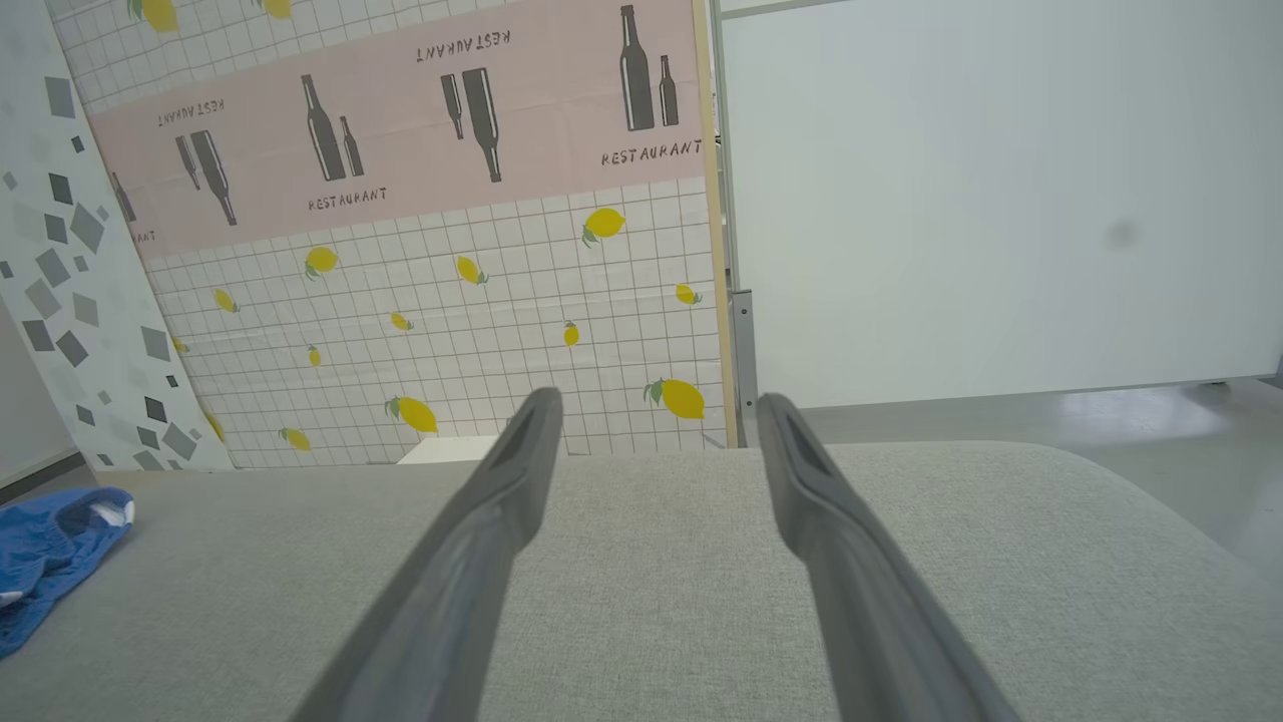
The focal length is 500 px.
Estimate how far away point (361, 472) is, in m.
0.54
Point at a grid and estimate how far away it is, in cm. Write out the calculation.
Position in the image: (483, 349)
Endpoints: (424, 215), (446, 435)
Size in the image = √((446 − 424)² + (435 − 215)²) = 221 px
Real size ≈ 47.5 cm
Distance from the camera = focal length × real size ÷ size in the image = 500 × 47.5 ÷ 221 = 107.5 cm
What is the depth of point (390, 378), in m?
1.08
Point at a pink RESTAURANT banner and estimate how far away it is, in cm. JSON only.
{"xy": [514, 101], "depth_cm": 86.0}
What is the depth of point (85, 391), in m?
1.25
